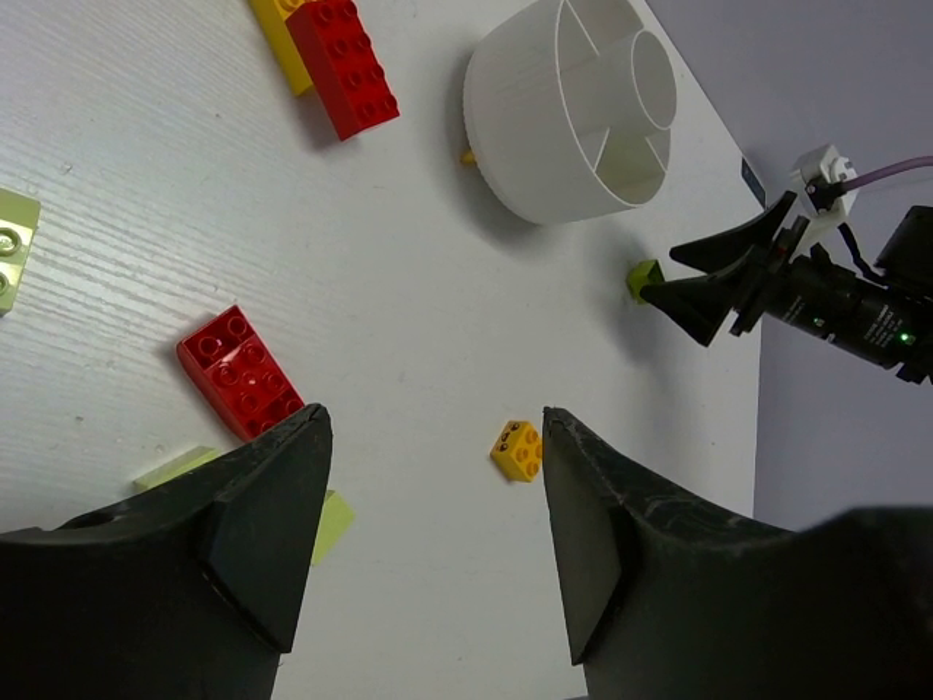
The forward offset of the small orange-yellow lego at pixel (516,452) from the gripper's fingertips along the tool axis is 12.0 cm.
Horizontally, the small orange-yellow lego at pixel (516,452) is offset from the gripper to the right.
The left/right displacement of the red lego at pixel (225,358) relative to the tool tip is 9.9 cm left.
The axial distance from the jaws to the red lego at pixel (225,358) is 7.9 cm.
